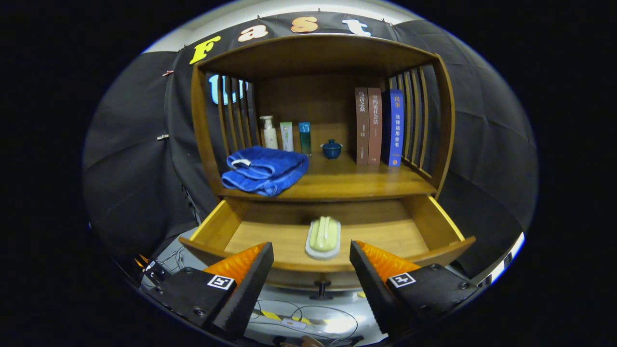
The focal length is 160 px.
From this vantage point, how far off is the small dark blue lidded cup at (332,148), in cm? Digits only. 48.7
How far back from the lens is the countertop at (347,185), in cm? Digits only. 35.1
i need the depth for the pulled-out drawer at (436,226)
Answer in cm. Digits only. 24.7
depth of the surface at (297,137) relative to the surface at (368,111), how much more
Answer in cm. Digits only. 22.6
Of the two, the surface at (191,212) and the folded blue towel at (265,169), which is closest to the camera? folded blue towel at (265,169)
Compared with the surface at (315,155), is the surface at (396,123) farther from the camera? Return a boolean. False
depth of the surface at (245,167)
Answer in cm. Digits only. 36.2
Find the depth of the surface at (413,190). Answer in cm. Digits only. 30.0
